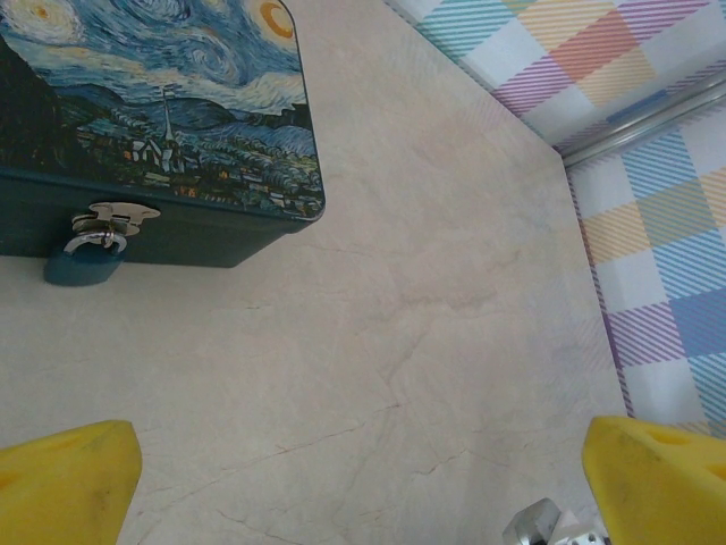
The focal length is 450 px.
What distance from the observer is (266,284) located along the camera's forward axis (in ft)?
0.867

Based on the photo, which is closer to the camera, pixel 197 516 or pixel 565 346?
pixel 197 516

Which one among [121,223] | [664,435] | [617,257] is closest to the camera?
[664,435]

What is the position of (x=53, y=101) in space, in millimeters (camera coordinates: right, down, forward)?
(-95, -54, 138)

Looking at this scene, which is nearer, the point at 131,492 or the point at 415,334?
the point at 131,492

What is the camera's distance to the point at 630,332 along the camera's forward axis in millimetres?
703

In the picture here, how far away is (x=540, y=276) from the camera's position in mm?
550

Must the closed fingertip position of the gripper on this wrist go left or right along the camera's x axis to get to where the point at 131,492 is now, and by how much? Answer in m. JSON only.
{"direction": "left", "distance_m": 0.048}

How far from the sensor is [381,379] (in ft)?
1.003

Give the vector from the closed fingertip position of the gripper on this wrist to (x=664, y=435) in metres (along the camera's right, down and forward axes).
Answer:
(0.055, -0.006, -0.013)

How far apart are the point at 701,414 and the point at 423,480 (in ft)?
1.777

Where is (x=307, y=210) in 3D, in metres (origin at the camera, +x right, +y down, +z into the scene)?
(-0.022, -0.028, 0.200)

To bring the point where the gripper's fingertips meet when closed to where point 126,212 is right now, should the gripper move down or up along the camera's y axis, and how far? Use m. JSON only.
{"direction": "up", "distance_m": 0.057}

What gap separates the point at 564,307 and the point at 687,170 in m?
0.343

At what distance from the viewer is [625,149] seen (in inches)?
29.86

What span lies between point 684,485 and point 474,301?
1.185ft

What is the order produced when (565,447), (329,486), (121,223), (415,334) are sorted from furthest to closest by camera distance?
(565,447), (415,334), (329,486), (121,223)

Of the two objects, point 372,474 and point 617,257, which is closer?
point 372,474

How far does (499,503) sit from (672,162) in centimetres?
63.9

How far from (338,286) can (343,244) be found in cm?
3.3

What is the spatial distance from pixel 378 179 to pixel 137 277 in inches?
8.59

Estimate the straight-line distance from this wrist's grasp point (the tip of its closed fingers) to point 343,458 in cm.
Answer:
18.7

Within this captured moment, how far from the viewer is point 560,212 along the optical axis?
680mm

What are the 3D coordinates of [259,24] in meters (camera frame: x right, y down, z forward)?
(-0.047, -0.121, 0.214)

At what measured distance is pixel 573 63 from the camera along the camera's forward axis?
61.9 centimetres

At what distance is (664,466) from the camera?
0.071m

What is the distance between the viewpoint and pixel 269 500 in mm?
225
